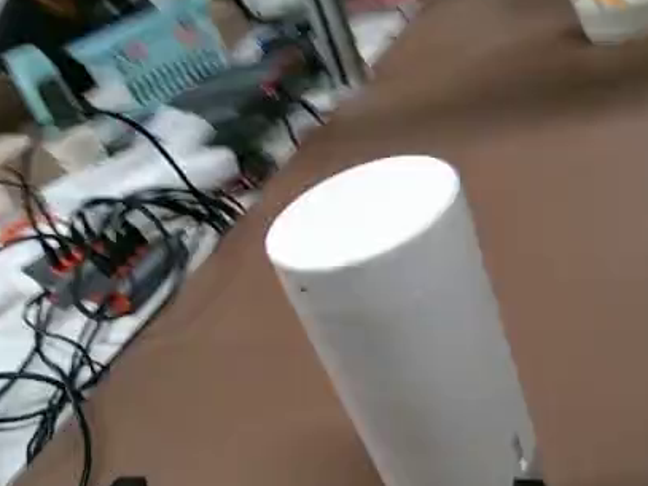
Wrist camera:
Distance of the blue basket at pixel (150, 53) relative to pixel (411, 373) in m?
1.200 metres
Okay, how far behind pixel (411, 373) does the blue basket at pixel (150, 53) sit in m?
1.076 metres
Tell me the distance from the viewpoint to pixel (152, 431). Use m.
0.419 metres
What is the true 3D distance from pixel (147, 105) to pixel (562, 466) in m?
1.140 metres
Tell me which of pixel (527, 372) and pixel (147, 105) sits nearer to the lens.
Pixel (527, 372)
